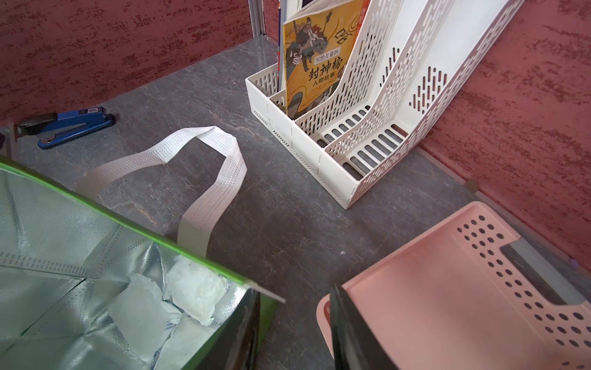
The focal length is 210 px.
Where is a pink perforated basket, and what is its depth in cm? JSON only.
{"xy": [448, 288], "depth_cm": 32.5}
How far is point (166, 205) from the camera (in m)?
0.403
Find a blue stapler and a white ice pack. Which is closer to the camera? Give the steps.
Blue stapler: pixel (70, 124), depth ≈ 46.8 cm
White ice pack: pixel (195, 288), depth ≈ 29.7 cm
Compare the depths: 29.7 < 46.8
Closer: white ice pack
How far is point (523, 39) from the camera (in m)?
0.283
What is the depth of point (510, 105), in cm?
32.9
